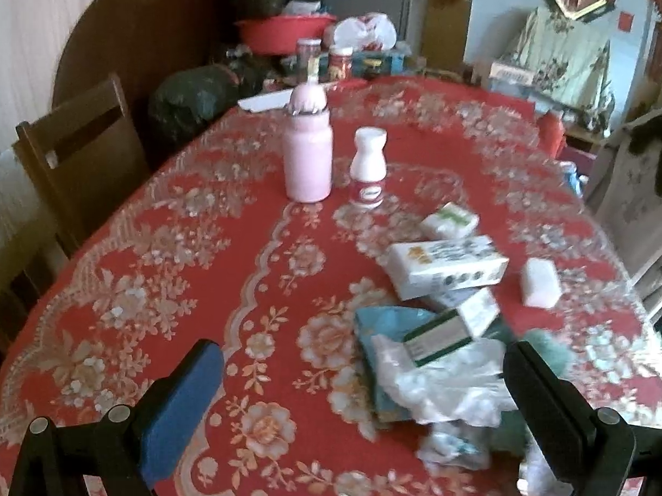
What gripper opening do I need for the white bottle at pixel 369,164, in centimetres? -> Close to 4.8 cm.
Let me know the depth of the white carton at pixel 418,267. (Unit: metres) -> Approximately 0.302 m.
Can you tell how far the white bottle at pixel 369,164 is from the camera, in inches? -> It's 17.0 in away.
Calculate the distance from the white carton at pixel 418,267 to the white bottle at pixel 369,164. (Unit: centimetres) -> approx 19.0 cm
